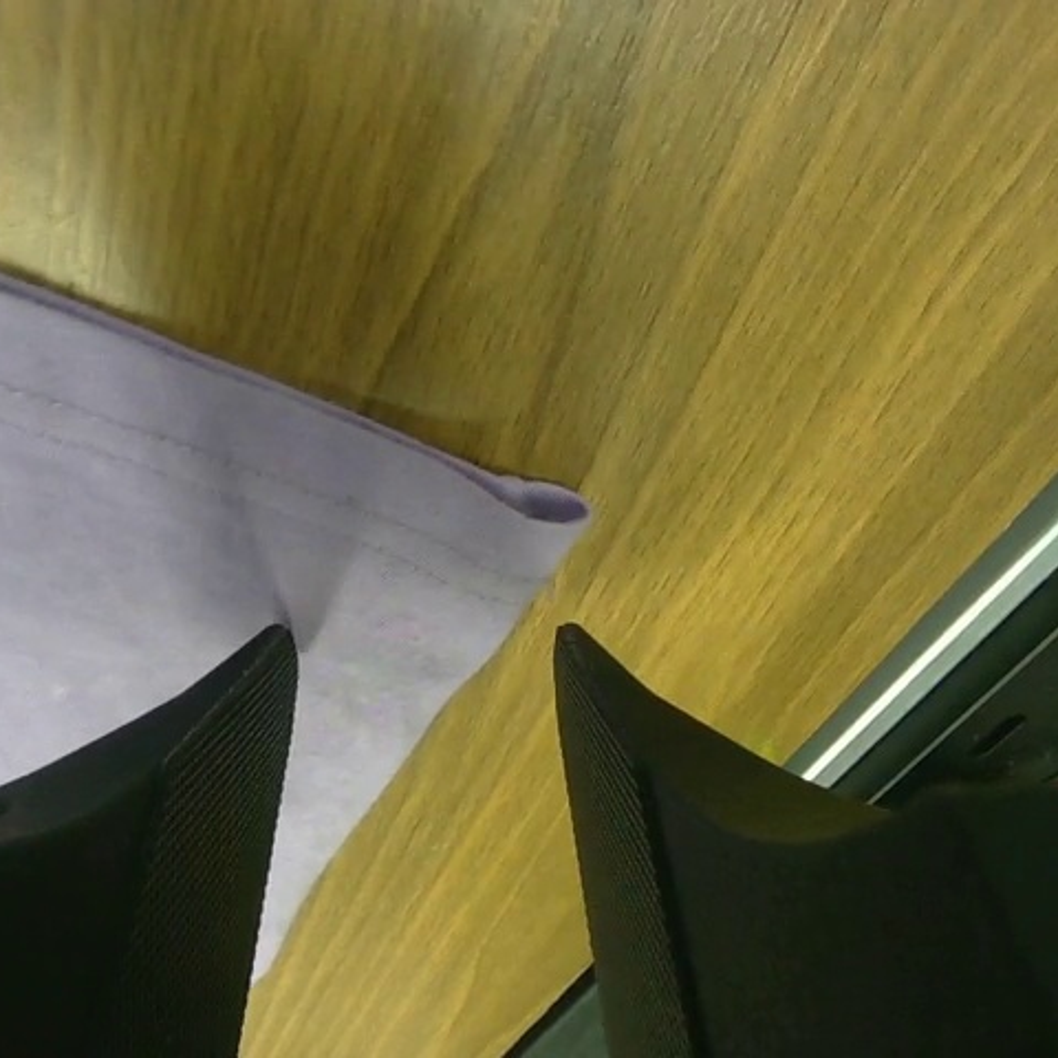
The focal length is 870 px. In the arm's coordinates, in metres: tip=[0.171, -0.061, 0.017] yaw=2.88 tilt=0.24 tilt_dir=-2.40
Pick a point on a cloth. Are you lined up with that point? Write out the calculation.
Cloth: pixel (31, 512)
Where the gripper would land: (415, 618)
Offset right in the picture ≈ -0.057 m
Offset up in the picture ≈ 0.030 m
Picture right, in the arm's axes = (cos(yaw), sin(yaw)) = (cos(2.88), sin(2.88)) = (-0.966, 0.259)
Picture up, in the arm's axes = (-sin(yaw), cos(yaw)) = (-0.259, -0.966)
Move = offset right · picture right + offset up · picture up = -0.057 · (-0.966, 0.259) + 0.030 · (-0.259, -0.966) = (0.047, -0.044) m
Goal = tip + move = (0.171, -0.061) + (0.047, -0.044) = (0.218, -0.105) m
Length of the move = √(0.047² + (-0.044)²) = 0.064 m
Lined up (within 0.02 m)? 0.064 ≥ 0.02, so no
